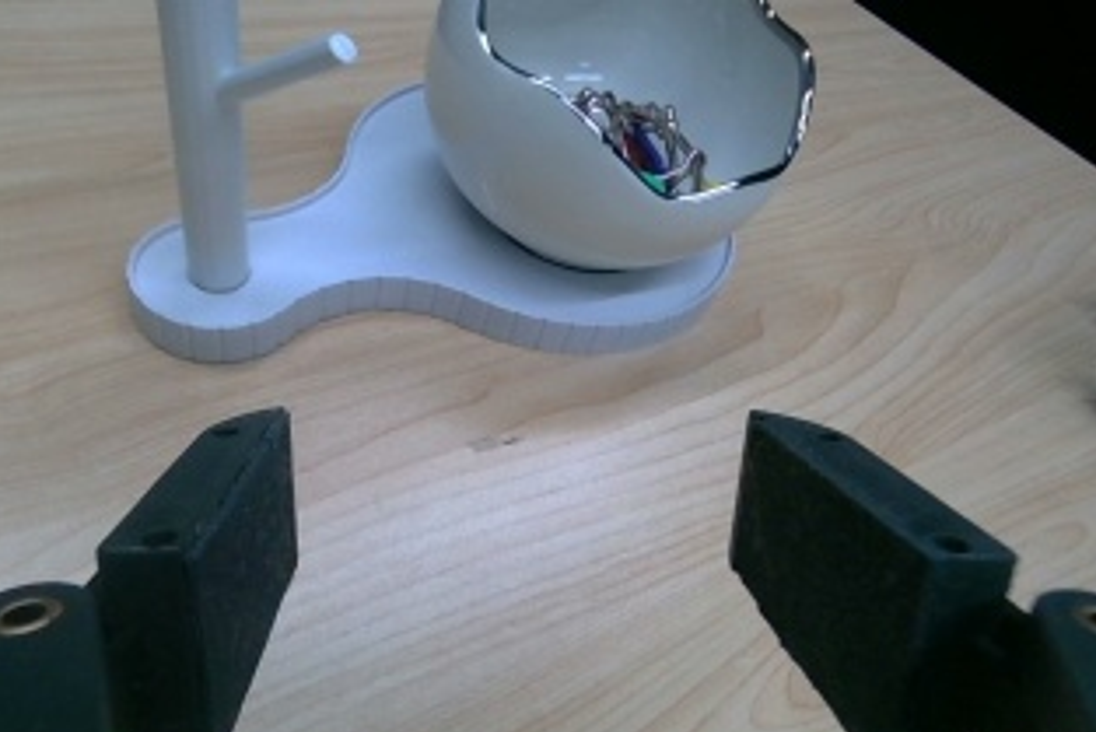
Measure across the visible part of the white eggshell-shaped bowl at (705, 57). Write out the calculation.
Actual size: about 12.8 cm
Edge pixels: (435, 134), (803, 134)
Size in the image = 803 - 435 = 368 px
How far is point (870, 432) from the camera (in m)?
0.29
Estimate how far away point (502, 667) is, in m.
0.21
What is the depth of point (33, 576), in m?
0.20
